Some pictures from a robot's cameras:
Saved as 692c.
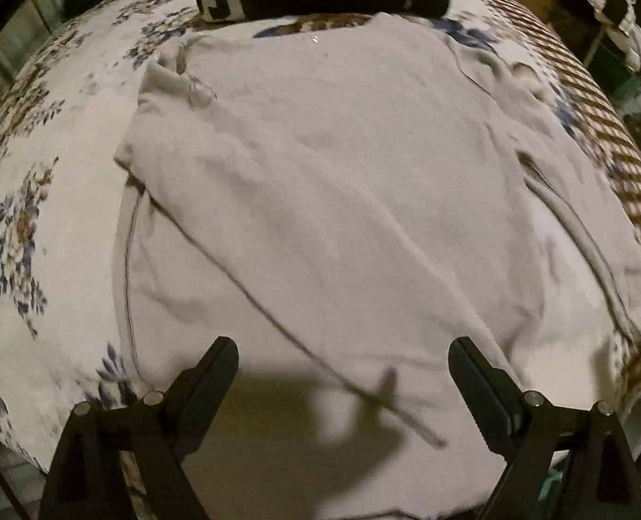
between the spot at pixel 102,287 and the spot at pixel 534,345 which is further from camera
the spot at pixel 102,287

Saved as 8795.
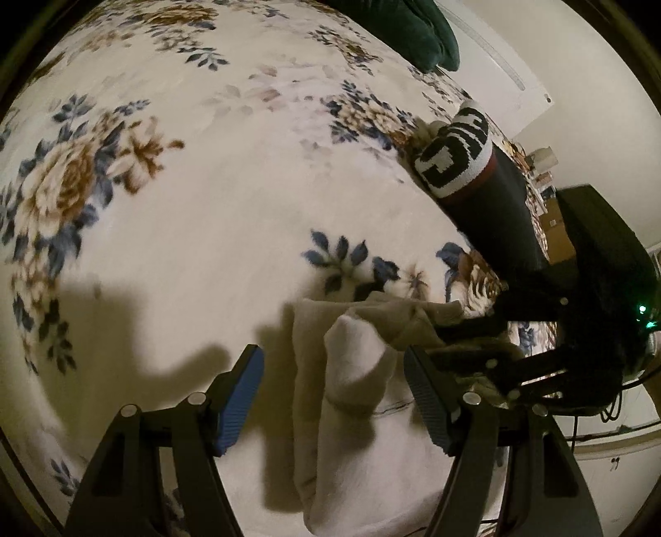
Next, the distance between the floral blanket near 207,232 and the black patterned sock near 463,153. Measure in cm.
28.8 cm

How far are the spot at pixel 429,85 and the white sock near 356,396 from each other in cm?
87.3 cm

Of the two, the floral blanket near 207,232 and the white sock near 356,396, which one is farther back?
the floral blanket

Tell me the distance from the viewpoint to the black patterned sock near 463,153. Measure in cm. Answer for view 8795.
25.1 cm

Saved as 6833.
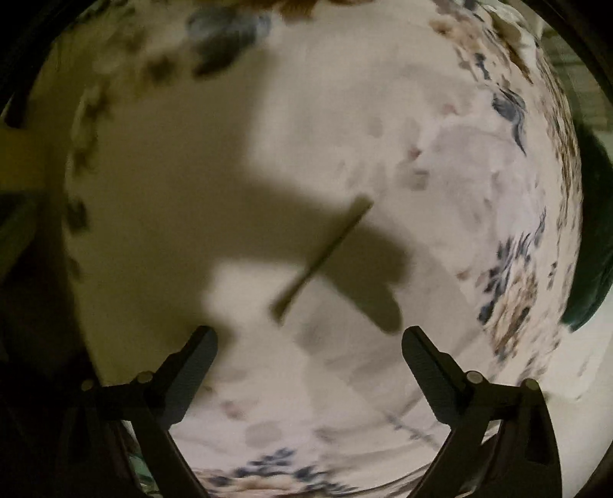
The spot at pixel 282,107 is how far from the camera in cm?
9.3 cm

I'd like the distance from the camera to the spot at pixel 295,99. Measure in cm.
9.2 cm

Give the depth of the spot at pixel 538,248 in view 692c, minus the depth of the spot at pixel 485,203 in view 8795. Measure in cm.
-8.2 cm

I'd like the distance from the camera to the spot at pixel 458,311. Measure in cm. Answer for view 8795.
18.1 cm

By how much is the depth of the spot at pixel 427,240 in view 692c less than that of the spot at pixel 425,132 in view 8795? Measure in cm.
18.3 cm

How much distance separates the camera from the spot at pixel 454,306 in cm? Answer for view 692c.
17.7 cm

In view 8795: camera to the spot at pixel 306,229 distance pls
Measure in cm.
20.4 cm

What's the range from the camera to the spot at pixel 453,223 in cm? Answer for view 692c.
21.3 cm

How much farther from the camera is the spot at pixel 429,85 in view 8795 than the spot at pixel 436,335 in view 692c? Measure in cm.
41.0 cm

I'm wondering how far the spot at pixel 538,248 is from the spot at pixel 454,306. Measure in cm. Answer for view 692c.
10.6 cm

